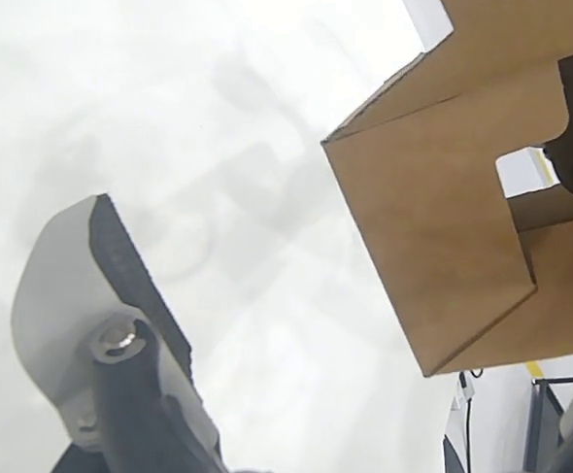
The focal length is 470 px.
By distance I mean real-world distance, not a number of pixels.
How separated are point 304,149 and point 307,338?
162 mm

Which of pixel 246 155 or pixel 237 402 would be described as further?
pixel 246 155

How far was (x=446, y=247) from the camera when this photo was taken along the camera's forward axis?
12.0cm

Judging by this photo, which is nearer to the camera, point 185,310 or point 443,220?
point 443,220

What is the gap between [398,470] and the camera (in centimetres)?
42.1

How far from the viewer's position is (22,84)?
26.4cm

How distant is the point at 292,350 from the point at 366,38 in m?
0.371

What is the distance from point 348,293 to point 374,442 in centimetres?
13.1

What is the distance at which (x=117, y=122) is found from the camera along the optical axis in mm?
298

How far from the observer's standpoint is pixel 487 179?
10.6 cm

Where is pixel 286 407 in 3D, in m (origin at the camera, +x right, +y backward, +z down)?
(0.001, -0.346, 0.122)

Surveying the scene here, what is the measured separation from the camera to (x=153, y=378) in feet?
0.254

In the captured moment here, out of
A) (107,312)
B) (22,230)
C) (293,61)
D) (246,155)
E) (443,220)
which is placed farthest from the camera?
(293,61)

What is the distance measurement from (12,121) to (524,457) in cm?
220.9

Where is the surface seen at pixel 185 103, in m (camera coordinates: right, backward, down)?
(-0.069, -0.334, -0.092)

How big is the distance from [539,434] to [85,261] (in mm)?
2294

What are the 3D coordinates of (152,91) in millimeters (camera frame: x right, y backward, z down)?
(-86, -318, -94)

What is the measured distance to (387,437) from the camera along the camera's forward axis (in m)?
0.419

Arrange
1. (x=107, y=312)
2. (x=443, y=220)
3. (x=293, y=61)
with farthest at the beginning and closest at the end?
(x=293, y=61), (x=443, y=220), (x=107, y=312)

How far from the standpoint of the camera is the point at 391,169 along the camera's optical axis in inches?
4.42

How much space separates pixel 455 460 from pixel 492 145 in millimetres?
1022

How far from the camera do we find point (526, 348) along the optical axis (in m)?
0.128

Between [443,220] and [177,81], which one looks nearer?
[443,220]
